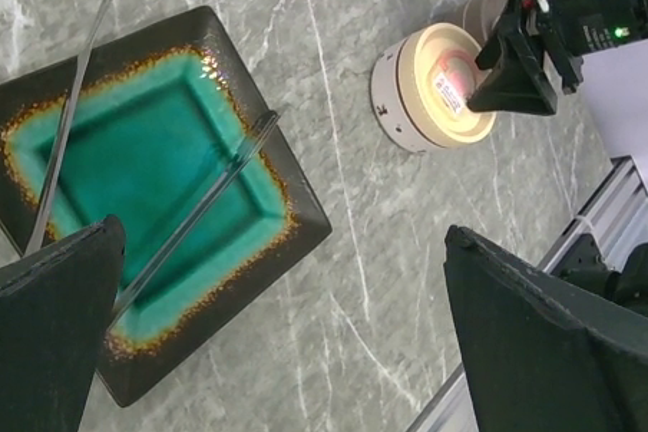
How far should you strafe to line up with the square teal tray located at (171, 101) in meters? Answer: 0.094 m left
How far does the arm still need to advance before the fingertips are even with the square teal tray located at (171, 101) in meters? Answer: approx. 0.216 m
